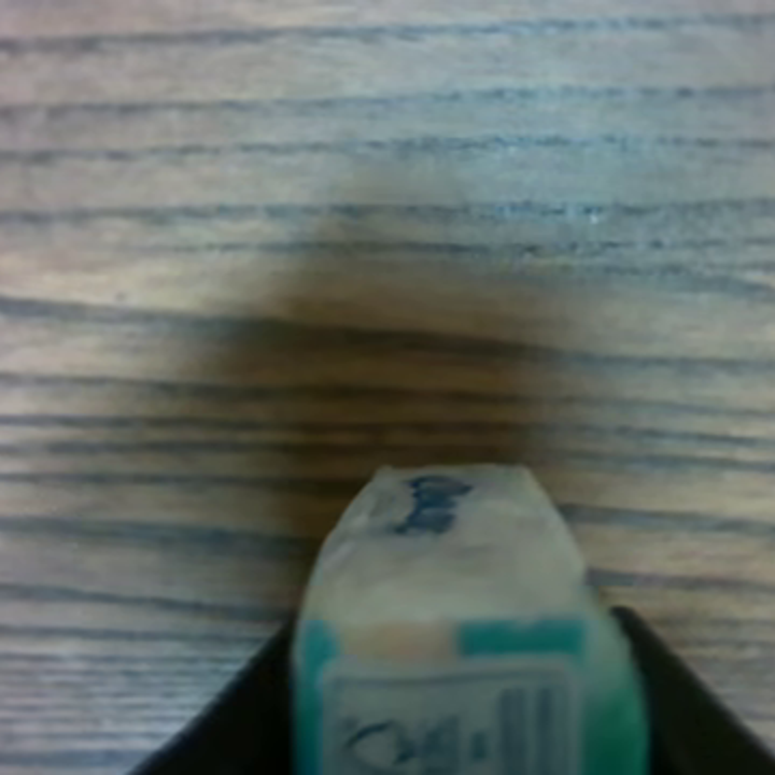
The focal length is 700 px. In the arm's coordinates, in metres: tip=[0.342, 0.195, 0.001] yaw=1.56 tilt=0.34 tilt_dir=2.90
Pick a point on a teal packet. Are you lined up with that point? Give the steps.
Teal packet: at (463, 666)
Where the gripper would land: (482, 613)
Offset right in the image ≈ -0.004 m
Offset up in the image ≈ 0.013 m (measured parallel to the ground, though from here the point appears below the landing spot)
Image right, in the arm's axes = (cos(yaw), sin(yaw)) = (cos(1.56), sin(1.56)) = (0.011, 1.000)
Image up, in the arm's axes = (-sin(yaw), cos(yaw)) = (-1.000, 0.011)
Move = offset right × image right + offset up × image up = -0.004 × (0.011, 1.000) + 0.013 × (-1.000, 0.011) = (-0.013, -0.004) m
New position = tip + move = (0.342, 0.195) + (-0.013, -0.004) = (0.329, 0.191) m
Length of the move = √((-0.013)² + (-0.004)²) = 0.014 m
Lined up (within 0.02 m)? 0.014 < 0.02, so yes
